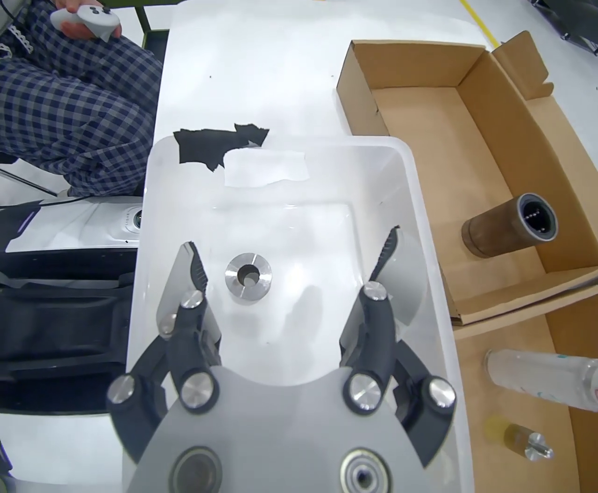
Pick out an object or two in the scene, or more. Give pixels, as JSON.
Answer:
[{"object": "clear plastic bin", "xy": [421, 225]}, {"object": "short silver metal ring", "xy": [248, 277]}]

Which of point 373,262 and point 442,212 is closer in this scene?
point 373,262

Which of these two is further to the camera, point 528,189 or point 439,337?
point 528,189

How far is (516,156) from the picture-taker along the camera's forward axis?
270mm

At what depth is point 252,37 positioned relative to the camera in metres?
0.339

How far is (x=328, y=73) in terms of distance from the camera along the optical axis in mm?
327

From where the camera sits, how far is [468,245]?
0.828ft

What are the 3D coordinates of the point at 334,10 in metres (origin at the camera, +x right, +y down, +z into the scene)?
(0.083, -0.404, 0.376)

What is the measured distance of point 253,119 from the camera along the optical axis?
292 mm

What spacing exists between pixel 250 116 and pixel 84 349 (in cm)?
59.4

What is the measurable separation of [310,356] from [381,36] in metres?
0.509

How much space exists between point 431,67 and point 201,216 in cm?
37.6

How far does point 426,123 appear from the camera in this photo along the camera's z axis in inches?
12.12

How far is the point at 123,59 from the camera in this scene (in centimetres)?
39.0

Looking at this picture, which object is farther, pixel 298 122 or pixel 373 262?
pixel 298 122

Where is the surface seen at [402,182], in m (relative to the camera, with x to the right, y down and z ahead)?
(0.090, -0.041, 0.173)

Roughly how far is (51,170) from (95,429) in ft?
1.587

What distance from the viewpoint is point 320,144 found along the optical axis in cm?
17.1
